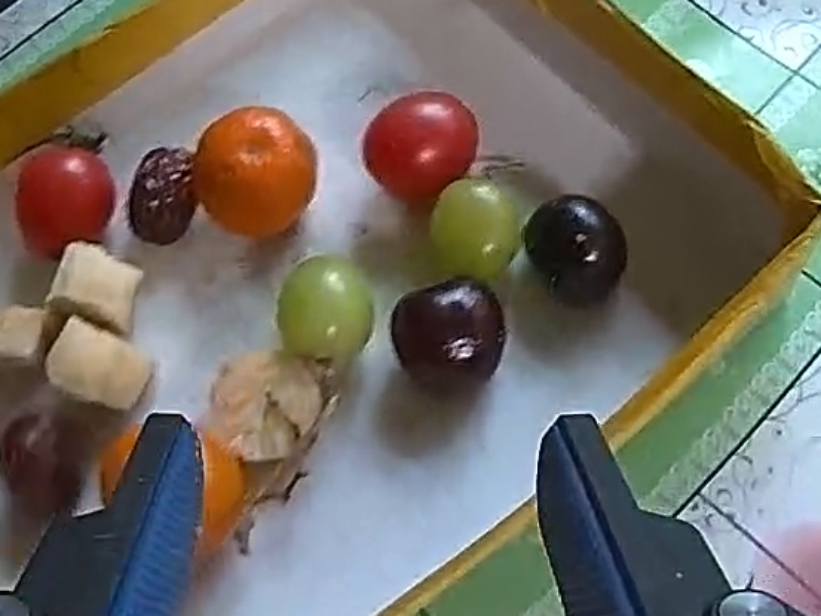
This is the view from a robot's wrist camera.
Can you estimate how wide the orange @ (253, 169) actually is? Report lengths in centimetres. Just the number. 3.3
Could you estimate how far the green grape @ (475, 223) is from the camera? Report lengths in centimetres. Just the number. 23.8
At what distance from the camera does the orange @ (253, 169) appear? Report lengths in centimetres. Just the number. 24.6
